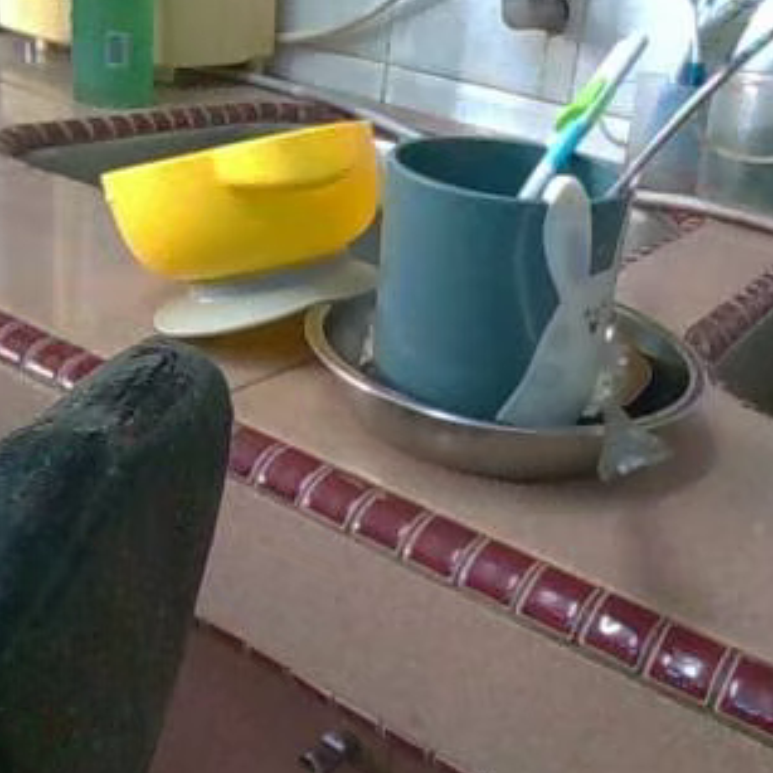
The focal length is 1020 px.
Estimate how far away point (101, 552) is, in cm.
6.8
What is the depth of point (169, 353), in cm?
9.4
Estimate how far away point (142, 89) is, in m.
0.79
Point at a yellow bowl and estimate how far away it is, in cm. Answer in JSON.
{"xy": [275, 200], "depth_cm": 36.5}
